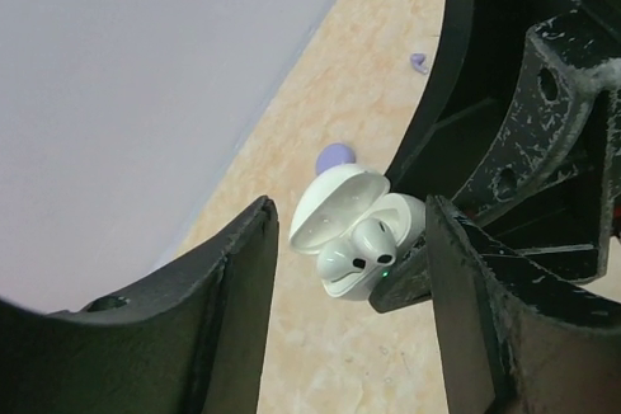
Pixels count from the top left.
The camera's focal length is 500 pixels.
Which object, the white charging case or the lilac disc at (x=337, y=154), has more distance to the camera? Answer: The more distant is the lilac disc.
How far is the white earbud at (x=373, y=240) from me, looking through this camera? Answer: That's 16.5 centimeters.
Tell me if the white earbud at (x=373, y=240) is wider than 3 centimeters. Write 1 for yes and 0 for no. Answer: 0
